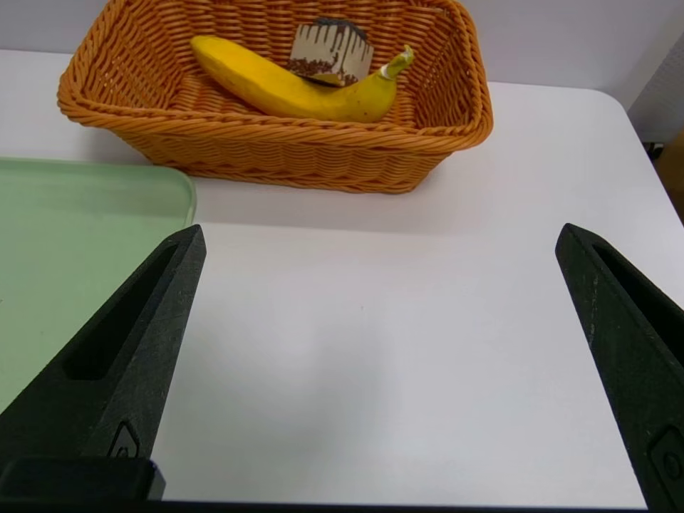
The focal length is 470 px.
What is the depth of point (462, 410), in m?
0.286
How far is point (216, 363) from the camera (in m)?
0.293
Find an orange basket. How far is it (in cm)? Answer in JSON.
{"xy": [278, 143], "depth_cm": 31.7}
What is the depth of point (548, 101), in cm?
47.8
